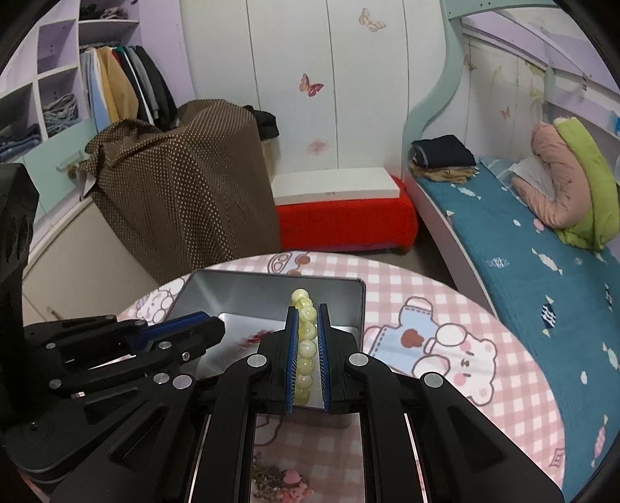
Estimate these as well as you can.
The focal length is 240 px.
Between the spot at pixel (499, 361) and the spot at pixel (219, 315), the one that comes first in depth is the spot at pixel (499, 361).
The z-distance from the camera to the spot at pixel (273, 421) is 6 inches.
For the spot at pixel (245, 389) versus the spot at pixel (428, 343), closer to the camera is the spot at pixel (245, 389).
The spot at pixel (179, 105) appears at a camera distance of 39 inches.
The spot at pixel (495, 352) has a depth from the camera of 6 inches.
